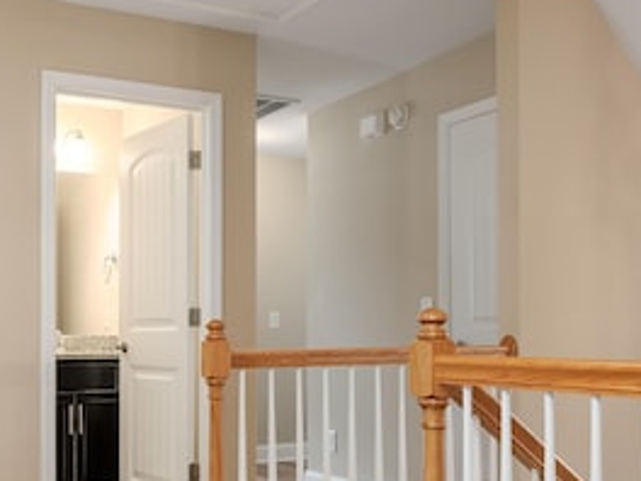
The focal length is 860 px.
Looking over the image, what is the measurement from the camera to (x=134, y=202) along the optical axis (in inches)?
174

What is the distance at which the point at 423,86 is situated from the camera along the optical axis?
4819 mm

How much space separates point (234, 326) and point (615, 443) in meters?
1.71

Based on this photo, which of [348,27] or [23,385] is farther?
[348,27]

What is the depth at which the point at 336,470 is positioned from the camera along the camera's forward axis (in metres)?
5.33

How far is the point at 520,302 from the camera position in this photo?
342 centimetres

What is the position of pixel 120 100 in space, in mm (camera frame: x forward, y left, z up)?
(3819, 887, 608)

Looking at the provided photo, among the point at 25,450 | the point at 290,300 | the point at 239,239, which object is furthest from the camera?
the point at 290,300

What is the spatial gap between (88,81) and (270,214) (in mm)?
3377

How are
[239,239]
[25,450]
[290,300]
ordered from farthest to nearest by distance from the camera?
1. [290,300]
2. [239,239]
3. [25,450]

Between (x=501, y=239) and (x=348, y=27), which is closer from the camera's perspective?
(x=501, y=239)

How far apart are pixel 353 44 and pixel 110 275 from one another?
82.1 inches

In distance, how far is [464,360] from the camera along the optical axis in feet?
5.82

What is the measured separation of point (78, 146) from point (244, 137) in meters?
1.68

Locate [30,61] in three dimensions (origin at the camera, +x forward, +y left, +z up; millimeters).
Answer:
(3568, 1202, 731)

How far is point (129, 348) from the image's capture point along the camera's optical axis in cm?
434

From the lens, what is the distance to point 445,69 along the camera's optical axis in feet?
15.3

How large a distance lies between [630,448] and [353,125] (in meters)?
2.64

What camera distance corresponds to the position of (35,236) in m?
3.50

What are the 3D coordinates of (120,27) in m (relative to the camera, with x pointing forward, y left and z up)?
(3.81, 0.88, 0.92)

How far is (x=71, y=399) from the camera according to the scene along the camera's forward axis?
447 cm

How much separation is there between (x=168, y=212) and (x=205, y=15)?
0.91 meters

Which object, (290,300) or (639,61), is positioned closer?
(639,61)
